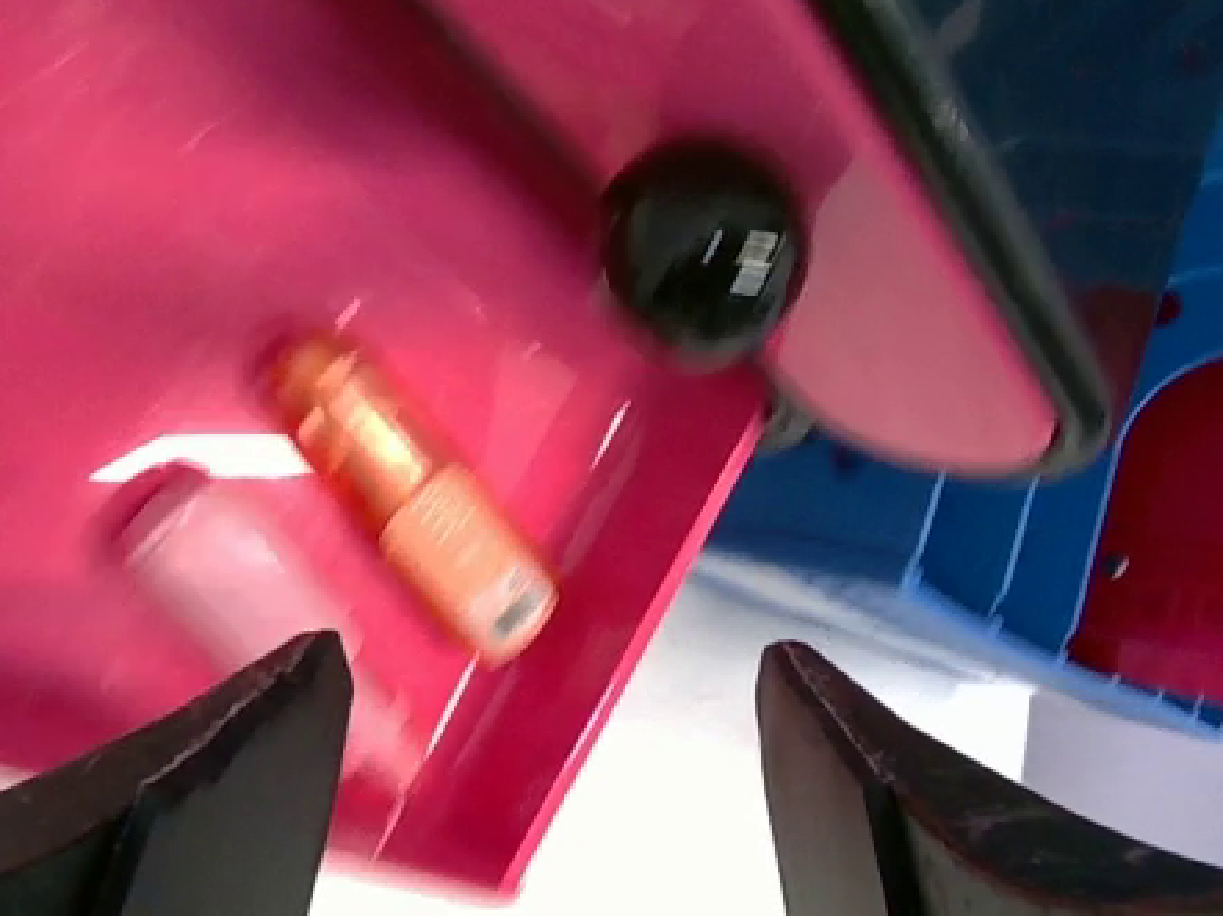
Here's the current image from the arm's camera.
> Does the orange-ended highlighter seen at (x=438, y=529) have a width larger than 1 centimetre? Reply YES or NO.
YES
